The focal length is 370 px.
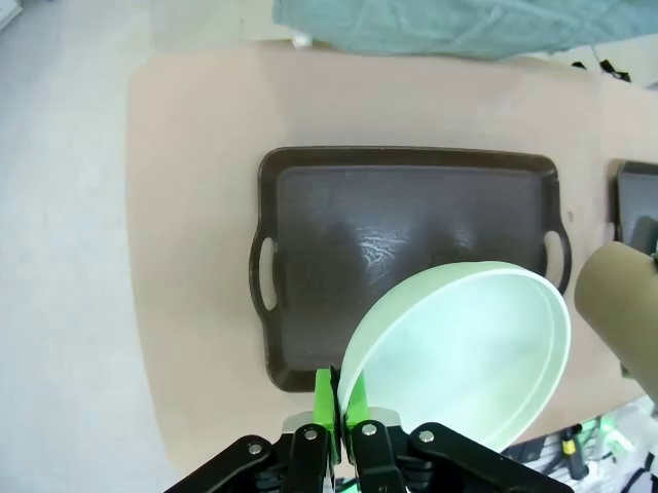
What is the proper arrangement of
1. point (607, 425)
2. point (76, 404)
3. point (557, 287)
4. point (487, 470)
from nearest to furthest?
point (487, 470), point (557, 287), point (607, 425), point (76, 404)

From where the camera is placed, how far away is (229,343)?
0.431 m

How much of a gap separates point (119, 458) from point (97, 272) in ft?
2.296

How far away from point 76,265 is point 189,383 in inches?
34.44

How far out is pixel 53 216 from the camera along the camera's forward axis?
1001mm

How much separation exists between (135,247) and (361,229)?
0.272 meters

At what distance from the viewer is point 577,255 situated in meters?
0.493

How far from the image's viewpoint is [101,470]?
1080 millimetres

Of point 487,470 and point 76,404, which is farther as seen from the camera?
point 76,404

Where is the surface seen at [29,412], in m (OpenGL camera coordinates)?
(-1.136, -0.611, -1.024)

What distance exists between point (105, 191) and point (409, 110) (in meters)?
0.984

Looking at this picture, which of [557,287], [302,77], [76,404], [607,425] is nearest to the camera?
[302,77]

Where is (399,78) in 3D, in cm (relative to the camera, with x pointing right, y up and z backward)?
(9.8, 22.6, -43.6)

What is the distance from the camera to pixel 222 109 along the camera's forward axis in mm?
407

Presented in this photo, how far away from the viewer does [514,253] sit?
18.65 inches

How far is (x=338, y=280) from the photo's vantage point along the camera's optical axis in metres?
0.442

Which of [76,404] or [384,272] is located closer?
[384,272]

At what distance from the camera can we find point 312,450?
0.303 feet

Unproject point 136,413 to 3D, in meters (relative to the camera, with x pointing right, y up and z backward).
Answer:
(-0.641, -0.546, -1.091)

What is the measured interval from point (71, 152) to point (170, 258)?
928mm

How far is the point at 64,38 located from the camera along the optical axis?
927mm

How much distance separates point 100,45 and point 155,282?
3.500 feet
